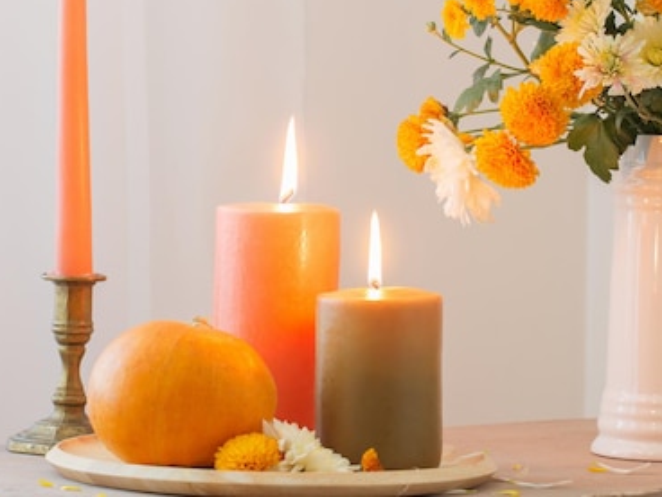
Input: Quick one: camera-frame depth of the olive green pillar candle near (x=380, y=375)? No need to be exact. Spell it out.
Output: one hundred forty centimetres
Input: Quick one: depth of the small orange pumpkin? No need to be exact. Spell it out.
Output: one hundred thirty-six centimetres
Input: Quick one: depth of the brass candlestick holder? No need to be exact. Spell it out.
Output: one hundred fifty-two centimetres
